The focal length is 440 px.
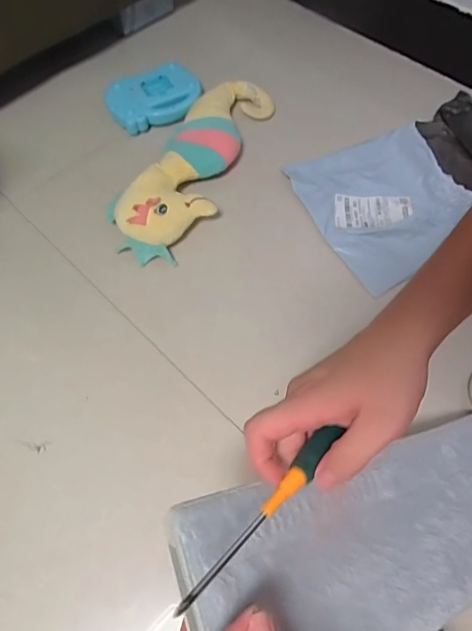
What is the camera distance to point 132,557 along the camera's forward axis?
1.643 feet

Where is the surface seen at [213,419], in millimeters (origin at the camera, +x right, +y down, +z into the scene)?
(-30, 136, 576)

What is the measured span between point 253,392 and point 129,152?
536 mm

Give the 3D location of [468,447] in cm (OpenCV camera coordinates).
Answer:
(25.9, 14.7, 48.9)

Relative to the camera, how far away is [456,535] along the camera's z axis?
0.410 metres

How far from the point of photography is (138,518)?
1.689ft

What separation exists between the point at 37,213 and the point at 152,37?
553 mm

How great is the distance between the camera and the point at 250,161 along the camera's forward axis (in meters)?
0.783

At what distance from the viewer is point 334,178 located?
0.769 meters

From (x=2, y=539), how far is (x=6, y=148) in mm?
674

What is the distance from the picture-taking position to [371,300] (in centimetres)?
64.2

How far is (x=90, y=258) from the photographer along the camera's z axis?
0.712 m

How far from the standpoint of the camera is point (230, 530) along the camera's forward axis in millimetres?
321

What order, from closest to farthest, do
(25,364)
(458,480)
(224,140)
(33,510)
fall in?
(458,480)
(33,510)
(25,364)
(224,140)

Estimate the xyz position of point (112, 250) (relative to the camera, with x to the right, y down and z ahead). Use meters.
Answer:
(-0.204, -0.106, 0.719)

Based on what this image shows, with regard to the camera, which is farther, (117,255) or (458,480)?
(117,255)

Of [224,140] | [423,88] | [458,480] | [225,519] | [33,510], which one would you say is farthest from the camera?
[423,88]

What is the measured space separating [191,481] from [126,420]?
12.1 centimetres

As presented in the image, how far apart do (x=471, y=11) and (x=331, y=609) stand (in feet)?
3.219

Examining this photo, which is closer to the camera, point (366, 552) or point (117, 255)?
point (366, 552)

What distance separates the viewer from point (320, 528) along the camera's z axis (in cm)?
35.4

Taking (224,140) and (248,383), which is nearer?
(248,383)

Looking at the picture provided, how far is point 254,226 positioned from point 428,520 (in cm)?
49.8
